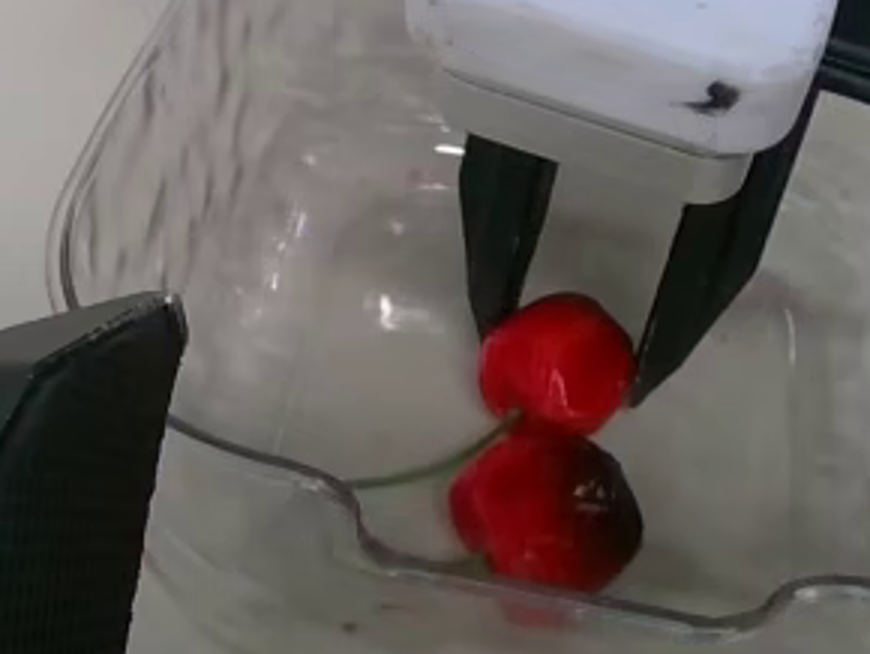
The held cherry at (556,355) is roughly 2.8 centimetres across.
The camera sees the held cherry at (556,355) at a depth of 21.5 centimetres.
